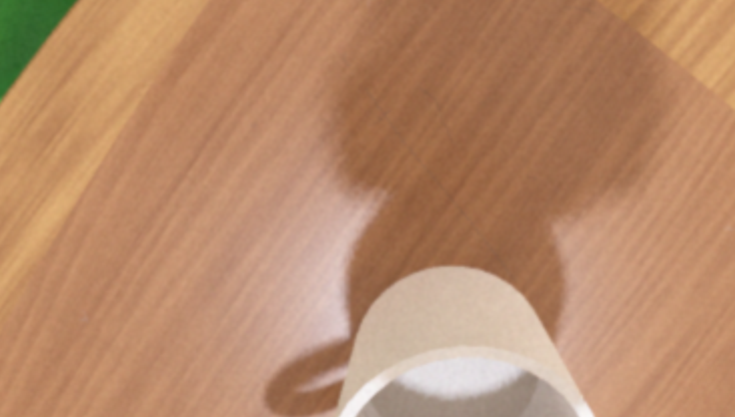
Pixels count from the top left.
What's the camera's distance to the spot at (271, 171)? Give it in millimeters. Use a full sentence.
=> The camera depth at the spot at (271, 171) is 317mm.
Determine the distance from the spot at (99, 101) to the spot at (271, 171). Give it in millimeters. Use a full sentence.
=> The distance of the spot at (99, 101) from the spot at (271, 171) is about 72mm.
Along the viewing direction, how far away is the spot at (173, 255)? Give it in millimeters. Use a full sentence.
=> Seen from the camera, the spot at (173, 255) lies at a depth of 322mm.
How far into the scene is the spot at (31, 107), counting from the camera? Give it in millimeters. Use a full sentence.
=> As far as I can tell, the spot at (31, 107) is 319mm from the camera.
